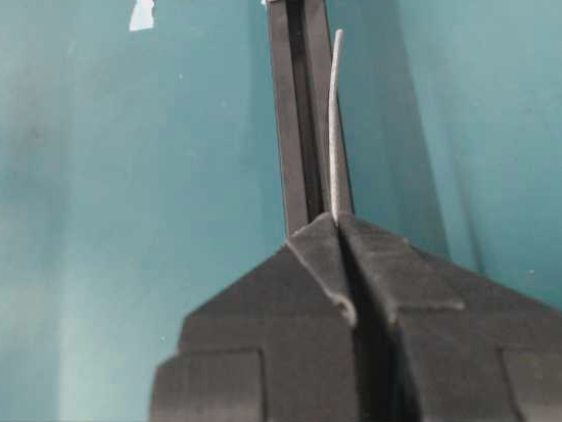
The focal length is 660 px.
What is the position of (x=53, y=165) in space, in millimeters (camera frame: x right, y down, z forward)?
(-89, -18, 260)

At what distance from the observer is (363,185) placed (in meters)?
0.23

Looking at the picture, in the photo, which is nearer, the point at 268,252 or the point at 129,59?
the point at 268,252

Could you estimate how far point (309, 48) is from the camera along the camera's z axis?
217mm

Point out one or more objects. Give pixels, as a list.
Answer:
- wire (335, 122)

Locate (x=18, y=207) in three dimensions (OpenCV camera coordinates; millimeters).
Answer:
(-100, -1, 254)

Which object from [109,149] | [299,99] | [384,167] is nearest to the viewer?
[299,99]

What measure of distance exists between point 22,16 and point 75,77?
48mm

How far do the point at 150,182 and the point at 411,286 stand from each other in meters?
0.17

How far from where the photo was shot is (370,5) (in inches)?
10.55

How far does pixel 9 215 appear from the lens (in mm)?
254

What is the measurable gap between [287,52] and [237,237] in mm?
66

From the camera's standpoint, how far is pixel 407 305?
0.296 ft

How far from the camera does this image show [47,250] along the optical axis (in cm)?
24.4

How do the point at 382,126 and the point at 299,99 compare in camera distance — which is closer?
the point at 299,99

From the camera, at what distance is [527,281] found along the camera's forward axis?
0.688 ft

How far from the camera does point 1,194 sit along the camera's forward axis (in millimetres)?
259

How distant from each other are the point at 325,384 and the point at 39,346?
180 mm
